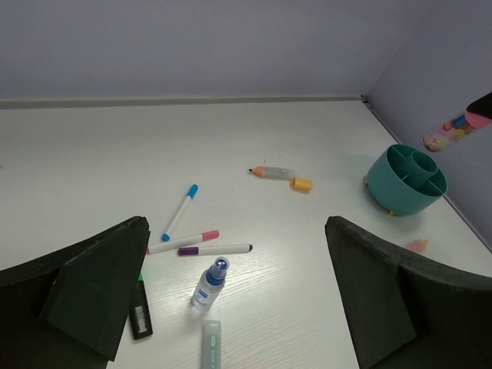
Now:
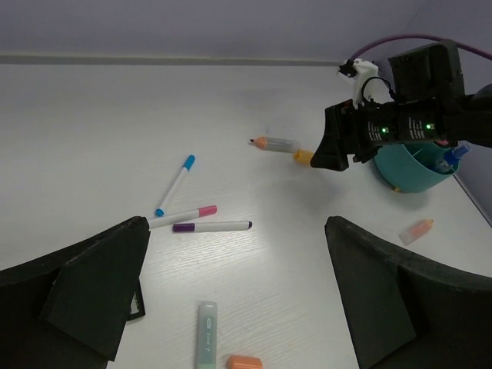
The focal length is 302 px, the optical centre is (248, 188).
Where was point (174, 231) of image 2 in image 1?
[179, 254]
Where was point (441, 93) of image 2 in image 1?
moved
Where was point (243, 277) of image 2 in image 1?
[245, 298]
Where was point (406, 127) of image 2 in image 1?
moved
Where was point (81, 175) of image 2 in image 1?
[94, 205]
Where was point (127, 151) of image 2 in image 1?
[135, 182]
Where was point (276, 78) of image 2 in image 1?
[272, 114]
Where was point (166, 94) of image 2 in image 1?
[171, 130]
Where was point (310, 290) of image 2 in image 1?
[310, 310]
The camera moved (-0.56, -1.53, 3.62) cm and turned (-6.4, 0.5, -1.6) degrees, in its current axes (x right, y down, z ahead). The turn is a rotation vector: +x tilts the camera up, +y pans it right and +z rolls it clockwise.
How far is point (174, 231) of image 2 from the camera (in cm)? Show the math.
In image 1: (179, 254)
Lens distortion: small
Corrected for the turn = (179, 254) rotated by (6.4, -0.5, 1.6) degrees = (176, 218)
Disparity in y = 218 − 231 = -13 px
Pixels from centre = 218 − 188 = 30 px
Depth = (focal length × move down − pixels from centre × move ahead) / disparity = (302 × (-1.53) − 30 × 3.62) / (-13) = (-462.06 − 108.6) / (-13) = -570.66 / (-13) = 43.9 cm
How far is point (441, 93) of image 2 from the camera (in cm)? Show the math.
In image 1: it moved, so can't triangulate
Depth by eye ≈ 34.9 cm
